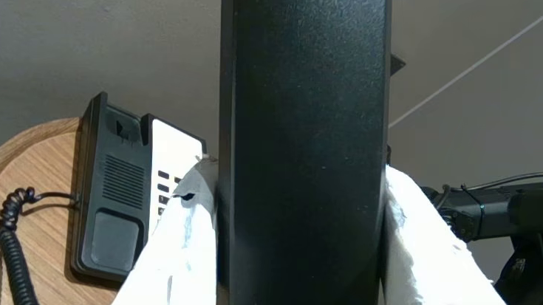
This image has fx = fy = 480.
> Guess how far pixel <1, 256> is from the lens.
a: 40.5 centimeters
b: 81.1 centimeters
a
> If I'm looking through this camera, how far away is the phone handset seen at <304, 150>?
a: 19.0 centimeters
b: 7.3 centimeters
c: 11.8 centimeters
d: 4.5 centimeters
c
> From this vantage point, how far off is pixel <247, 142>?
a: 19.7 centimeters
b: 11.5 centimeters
b
